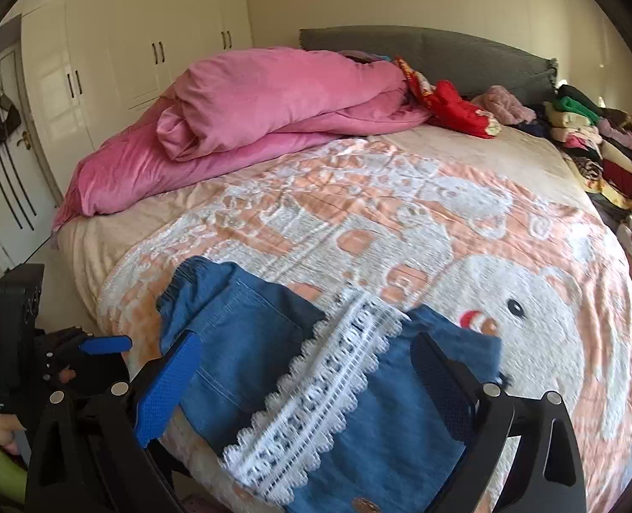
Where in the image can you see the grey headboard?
(456, 55)

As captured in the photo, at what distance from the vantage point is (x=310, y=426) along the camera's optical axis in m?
0.17

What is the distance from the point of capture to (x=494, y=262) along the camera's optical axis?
0.31 metres

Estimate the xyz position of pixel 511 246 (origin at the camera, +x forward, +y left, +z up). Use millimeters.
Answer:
(329, -311, 17)

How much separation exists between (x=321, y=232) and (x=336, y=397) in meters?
0.24

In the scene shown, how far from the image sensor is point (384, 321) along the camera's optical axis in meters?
0.22

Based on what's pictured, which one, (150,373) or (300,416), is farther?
(300,416)

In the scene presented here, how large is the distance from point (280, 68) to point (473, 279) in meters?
0.53

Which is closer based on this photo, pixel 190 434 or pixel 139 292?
pixel 190 434

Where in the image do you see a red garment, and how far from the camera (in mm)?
[456,106], 765 mm

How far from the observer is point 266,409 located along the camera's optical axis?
0.641 ft

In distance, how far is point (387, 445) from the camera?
0.17 meters

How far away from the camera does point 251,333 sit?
0.788ft

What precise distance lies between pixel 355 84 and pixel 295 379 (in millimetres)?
739

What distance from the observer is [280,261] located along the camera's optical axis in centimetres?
33.9

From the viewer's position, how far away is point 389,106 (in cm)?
83.3

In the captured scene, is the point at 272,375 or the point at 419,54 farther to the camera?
the point at 419,54

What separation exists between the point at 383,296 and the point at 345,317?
8.2cm

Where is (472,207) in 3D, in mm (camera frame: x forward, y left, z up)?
(401, -281, 89)

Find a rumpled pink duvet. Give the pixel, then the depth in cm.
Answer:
(240, 110), 43.7 cm
